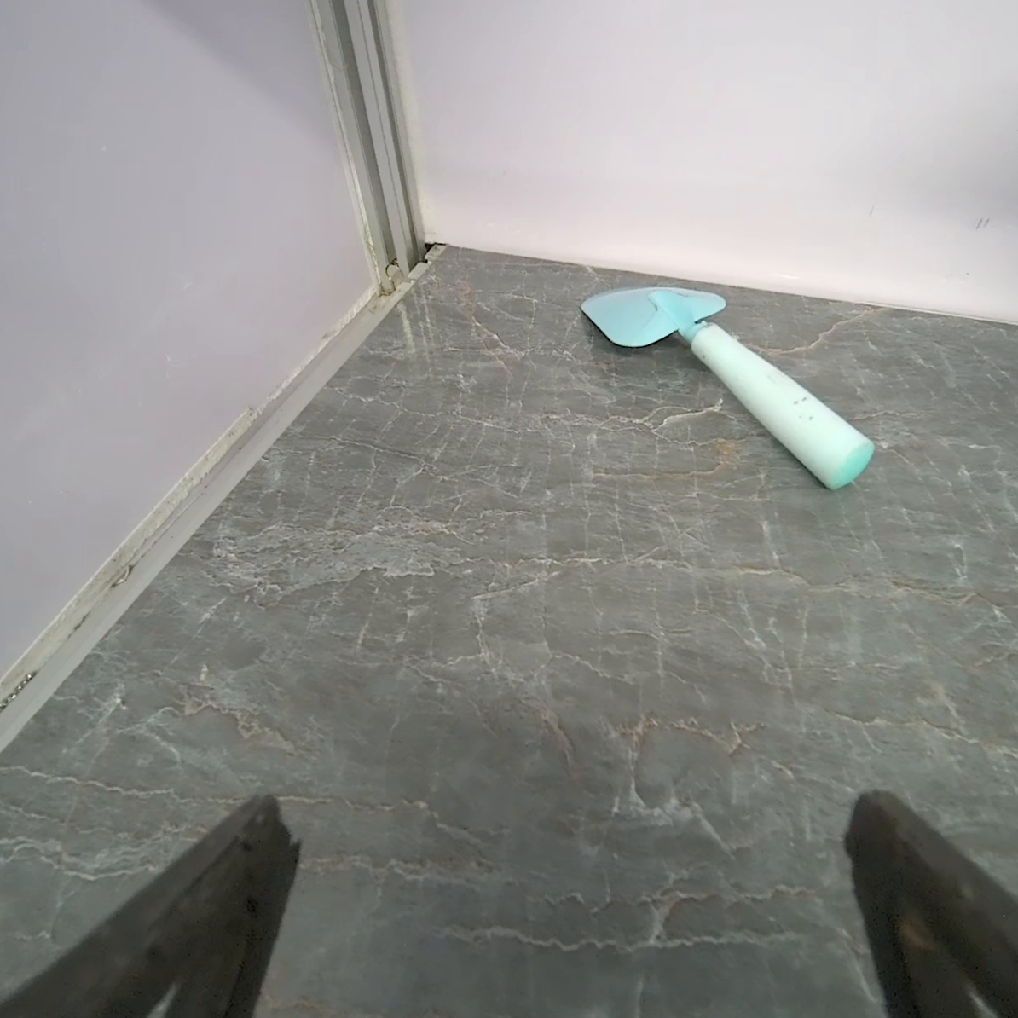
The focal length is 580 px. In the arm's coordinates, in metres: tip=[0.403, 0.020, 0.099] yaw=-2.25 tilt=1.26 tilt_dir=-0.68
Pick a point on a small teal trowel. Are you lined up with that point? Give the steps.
Small teal trowel: at (639, 317)
Where the gripper would land if lowered vertically: (557, 944)
Offset right in the image ≈ 0.045 m
Offset up in the image ≈ 0.261 m
Image right, in the arm's axes = (cos(yaw), sin(yaw)) = (cos(-2.25), sin(-2.25)) = (-0.628, -0.778)
Image up, in the arm's axes = (-sin(yaw), cos(yaw)) = (0.778, -0.628)
Move = offset right * image right + offset up * image up = 0.045 * (-0.628, -0.778) + 0.261 * (0.778, -0.628) = (0.175, -0.199) m
Goal = tip + move = (0.403, 0.020) + (0.175, -0.199) = (0.578, -0.179) m
Length of the move = sqrt(0.175^2 + (-0.199)^2) = 0.265 m
Lined up (within 0.02 m)? 0.265 >= 0.02, so no
